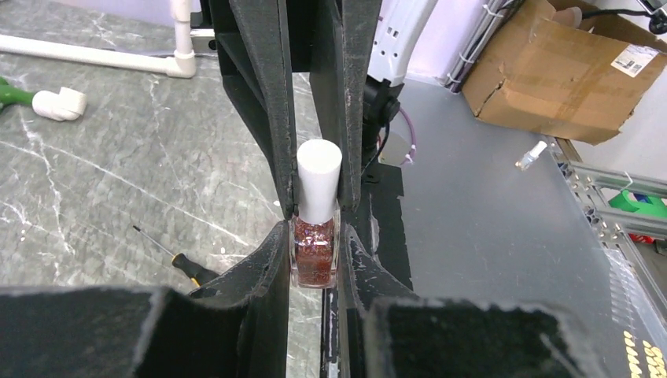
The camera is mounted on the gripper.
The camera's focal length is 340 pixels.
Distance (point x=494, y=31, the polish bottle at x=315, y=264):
0.784m
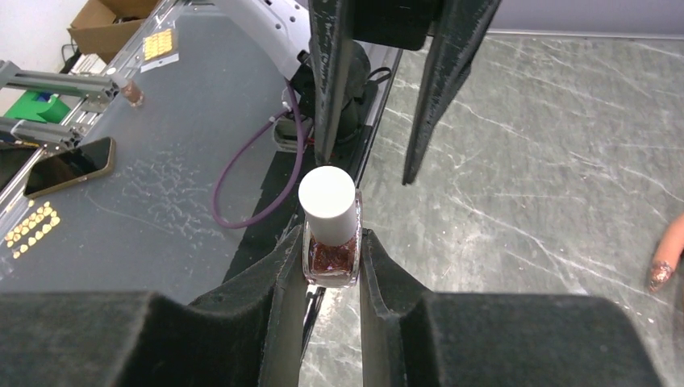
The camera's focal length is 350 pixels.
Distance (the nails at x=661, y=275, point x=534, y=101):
0.259m
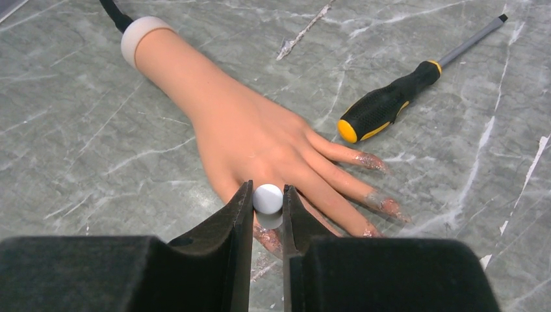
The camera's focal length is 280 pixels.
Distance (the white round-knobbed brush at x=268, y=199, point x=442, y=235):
0.147m
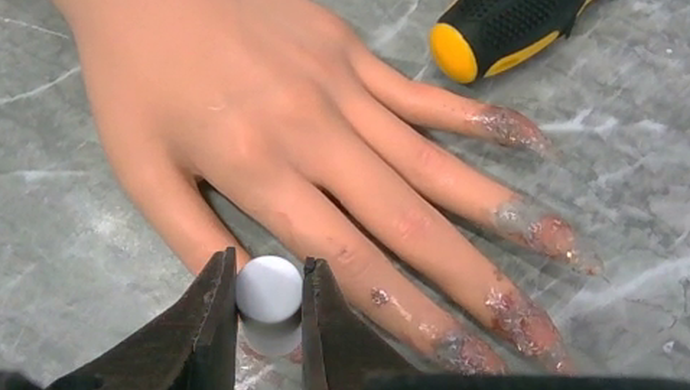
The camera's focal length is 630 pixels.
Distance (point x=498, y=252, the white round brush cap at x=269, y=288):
0.092m
